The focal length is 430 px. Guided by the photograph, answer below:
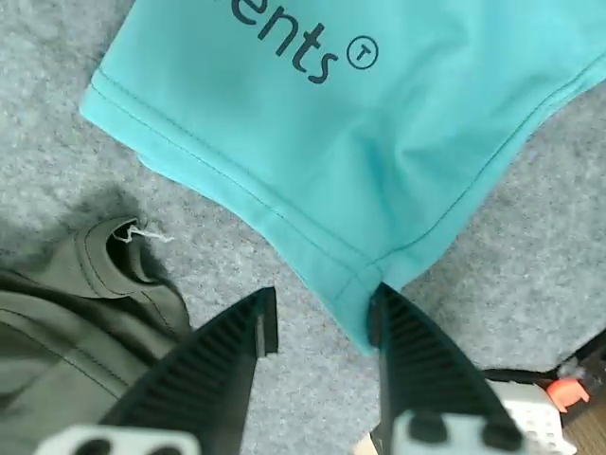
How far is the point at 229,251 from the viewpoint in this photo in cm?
20.4

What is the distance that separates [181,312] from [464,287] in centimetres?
14.3

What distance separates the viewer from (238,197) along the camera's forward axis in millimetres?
178

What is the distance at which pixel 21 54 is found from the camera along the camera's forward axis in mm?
165

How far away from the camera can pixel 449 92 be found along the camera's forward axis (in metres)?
0.17

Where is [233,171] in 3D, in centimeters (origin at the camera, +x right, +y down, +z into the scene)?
(-2.8, -2.4, 17.6)

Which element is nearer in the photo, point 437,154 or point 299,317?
point 437,154

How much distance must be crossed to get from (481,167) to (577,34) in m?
0.06

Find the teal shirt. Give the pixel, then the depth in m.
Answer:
[379,142], 0.176 m

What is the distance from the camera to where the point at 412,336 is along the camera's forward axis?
0.345 ft

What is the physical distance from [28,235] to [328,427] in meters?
0.19

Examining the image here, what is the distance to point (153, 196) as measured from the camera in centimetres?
19.1

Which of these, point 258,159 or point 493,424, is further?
point 258,159

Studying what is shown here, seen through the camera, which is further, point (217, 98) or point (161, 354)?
point (161, 354)

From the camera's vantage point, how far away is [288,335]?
0.23m

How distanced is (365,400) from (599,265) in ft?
0.46

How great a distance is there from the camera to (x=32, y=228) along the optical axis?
0.20 metres

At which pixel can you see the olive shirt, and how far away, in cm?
(66, 323), 18.4 cm

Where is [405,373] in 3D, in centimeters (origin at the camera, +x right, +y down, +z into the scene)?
(2.2, 3.1, 9.2)
